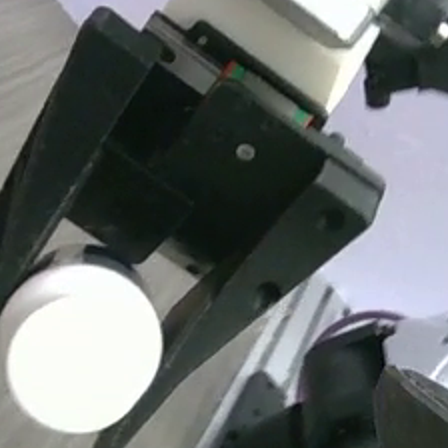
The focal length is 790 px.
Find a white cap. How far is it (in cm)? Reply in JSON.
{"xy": [83, 341], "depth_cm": 21.5}
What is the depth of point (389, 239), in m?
0.774
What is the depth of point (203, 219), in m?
0.271
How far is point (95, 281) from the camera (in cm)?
23.2
